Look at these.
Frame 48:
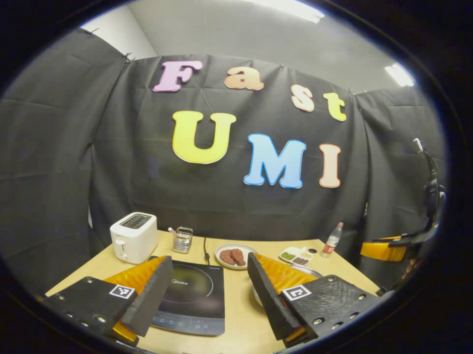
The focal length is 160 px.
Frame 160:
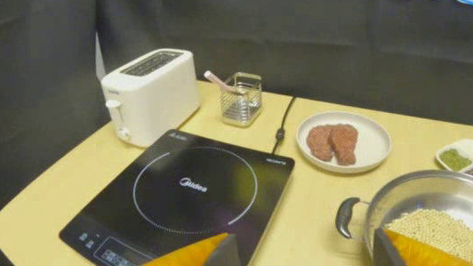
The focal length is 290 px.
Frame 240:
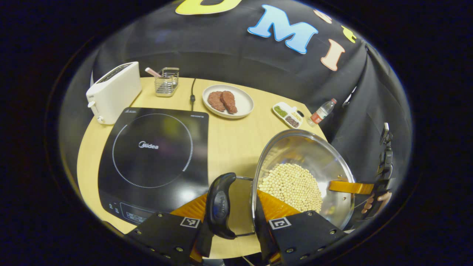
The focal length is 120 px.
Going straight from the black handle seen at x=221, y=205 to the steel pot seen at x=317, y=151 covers 25 cm.
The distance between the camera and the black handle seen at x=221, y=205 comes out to 9 cm.
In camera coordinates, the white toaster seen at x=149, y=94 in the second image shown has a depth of 59 cm.
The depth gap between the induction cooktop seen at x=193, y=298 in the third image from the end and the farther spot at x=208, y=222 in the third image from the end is 55 cm.
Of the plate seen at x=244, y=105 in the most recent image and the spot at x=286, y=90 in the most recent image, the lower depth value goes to the plate seen at x=244, y=105 in the most recent image.
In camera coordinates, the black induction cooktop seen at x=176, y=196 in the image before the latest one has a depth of 46 cm.
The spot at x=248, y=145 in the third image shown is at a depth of 38 cm.
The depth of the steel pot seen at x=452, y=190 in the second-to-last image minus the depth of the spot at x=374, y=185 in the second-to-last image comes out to -11 cm.
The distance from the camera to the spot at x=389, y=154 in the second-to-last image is 57 cm.
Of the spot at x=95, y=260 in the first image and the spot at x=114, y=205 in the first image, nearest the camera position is the spot at x=95, y=260 in the first image.
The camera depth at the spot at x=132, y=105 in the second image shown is 58 cm.
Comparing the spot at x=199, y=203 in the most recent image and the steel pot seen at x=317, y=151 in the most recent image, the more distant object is the steel pot seen at x=317, y=151 in the most recent image.
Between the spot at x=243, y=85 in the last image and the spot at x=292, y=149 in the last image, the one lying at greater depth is the spot at x=243, y=85 in the last image.
